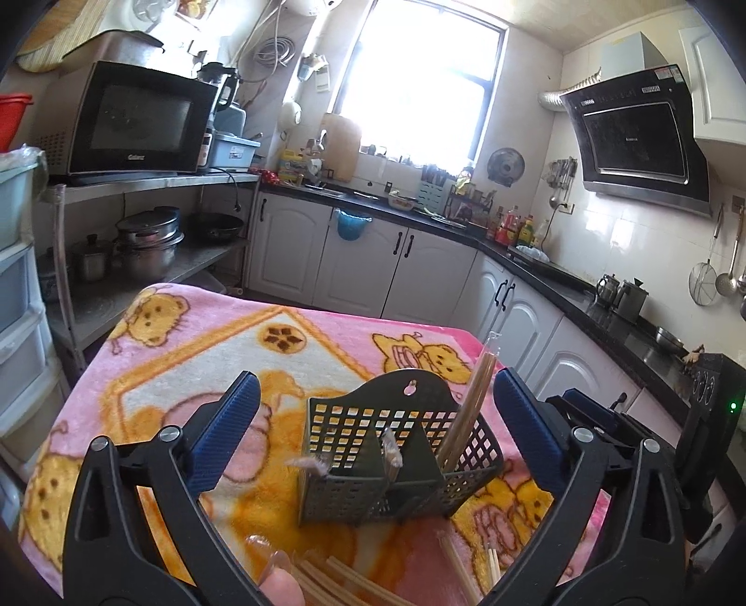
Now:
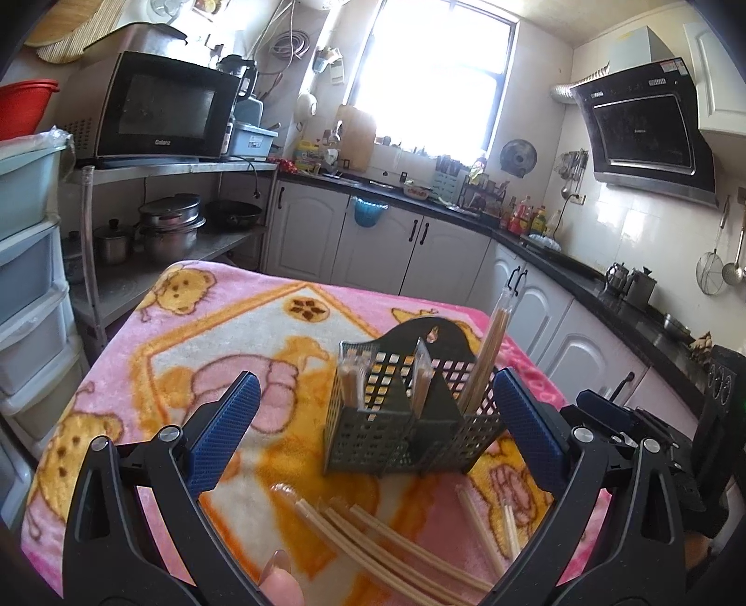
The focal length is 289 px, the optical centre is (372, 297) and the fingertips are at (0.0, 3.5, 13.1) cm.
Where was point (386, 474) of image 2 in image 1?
[364, 524]
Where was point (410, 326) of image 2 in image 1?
[385, 379]
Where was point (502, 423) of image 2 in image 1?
[487, 469]
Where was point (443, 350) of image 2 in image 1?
[422, 402]
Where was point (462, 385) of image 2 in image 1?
[443, 433]
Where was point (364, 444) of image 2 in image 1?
[340, 496]
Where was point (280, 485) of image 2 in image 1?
[254, 537]
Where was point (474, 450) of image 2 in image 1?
[456, 498]
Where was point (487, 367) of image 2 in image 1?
[471, 415]
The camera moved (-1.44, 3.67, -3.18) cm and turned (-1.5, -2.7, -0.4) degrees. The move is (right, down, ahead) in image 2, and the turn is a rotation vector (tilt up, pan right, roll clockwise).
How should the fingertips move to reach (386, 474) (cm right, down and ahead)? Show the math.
Match in image 1: (364, 524)
Lens distortion: too large to triangulate
Depth by eye ~ 26.5 cm
Right of the camera ~ 1.5 cm
Down from the camera ~ 18.9 cm
From the fingertips = (right, down, depth) - fingertips = (1.5, 18.9, 26.5) - (0.0, 3.5, 13.1) = (1.5, 15.4, 13.4) cm
Would the fingertips close on that exact spot? no
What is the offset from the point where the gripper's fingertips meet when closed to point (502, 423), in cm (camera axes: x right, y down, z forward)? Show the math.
Match in image 1: (487, 469)
Lens distortion: too large to triangulate
Depth by eye ~ 24.8 cm
Right of the camera ~ 13.1 cm
Down from the camera ~ 12.6 cm
From the fingertips = (right, down, depth) - fingertips = (13.1, 12.6, 24.8) - (0.0, 3.5, 13.1) = (13.1, 9.1, 11.7) cm
Would the fingertips close on that exact spot? no
